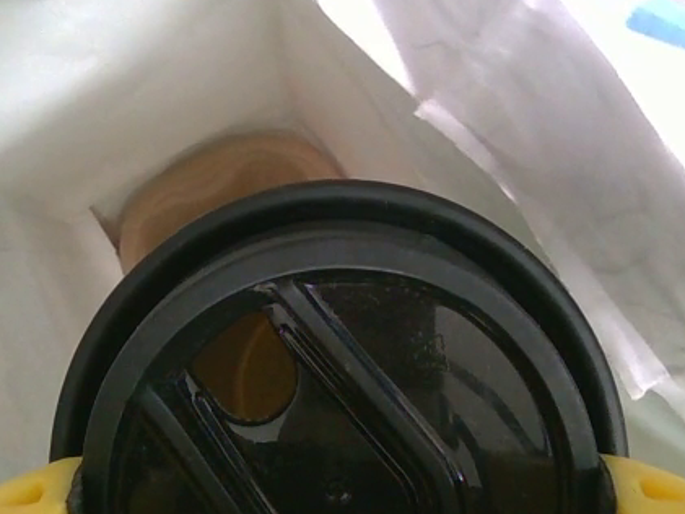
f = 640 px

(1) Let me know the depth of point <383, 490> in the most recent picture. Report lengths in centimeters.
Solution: Approximately 8.6 centimetres
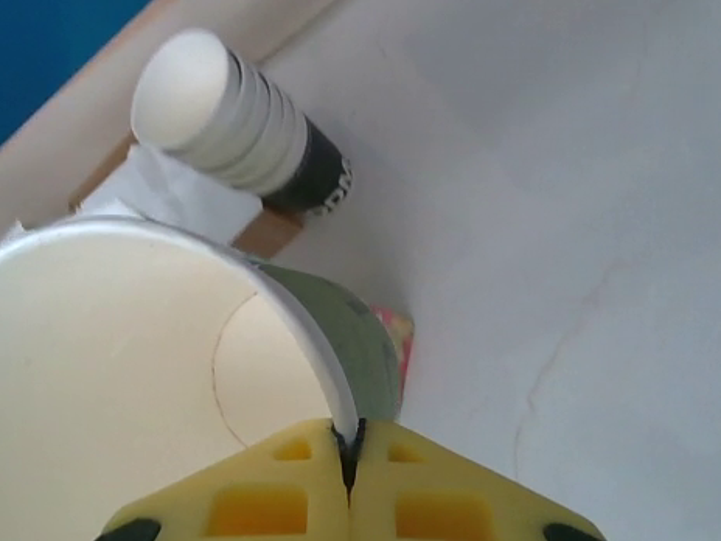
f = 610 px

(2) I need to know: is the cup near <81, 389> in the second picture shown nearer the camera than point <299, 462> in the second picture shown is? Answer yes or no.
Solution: No
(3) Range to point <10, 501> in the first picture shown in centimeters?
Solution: Approximately 7.9 centimetres
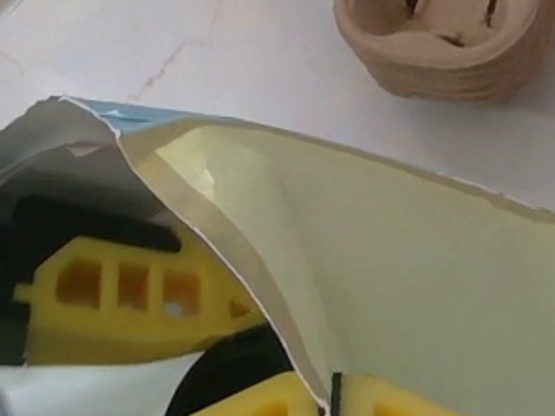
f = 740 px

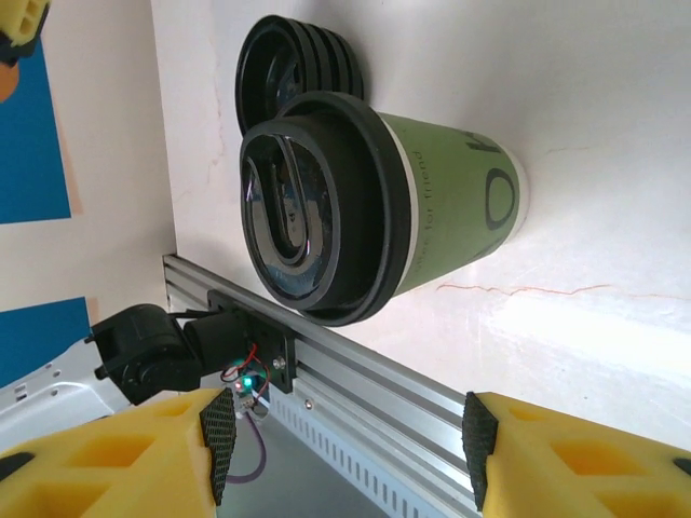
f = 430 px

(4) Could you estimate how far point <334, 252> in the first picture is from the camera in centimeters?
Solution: Approximately 8.5 centimetres
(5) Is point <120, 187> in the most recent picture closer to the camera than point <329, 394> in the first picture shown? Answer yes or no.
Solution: No
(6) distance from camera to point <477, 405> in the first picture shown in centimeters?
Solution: Approximately 8.8 centimetres
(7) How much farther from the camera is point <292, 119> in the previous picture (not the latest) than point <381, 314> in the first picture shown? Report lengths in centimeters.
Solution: 40.3 centimetres
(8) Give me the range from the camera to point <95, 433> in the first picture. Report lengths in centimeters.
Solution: Approximately 8.2 centimetres
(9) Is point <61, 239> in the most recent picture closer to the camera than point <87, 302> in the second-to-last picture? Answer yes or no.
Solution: No
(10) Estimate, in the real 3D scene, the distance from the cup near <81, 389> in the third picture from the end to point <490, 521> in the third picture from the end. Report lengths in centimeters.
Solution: Approximately 10.5 centimetres
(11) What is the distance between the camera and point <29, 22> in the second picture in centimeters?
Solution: Approximately 53.1 centimetres
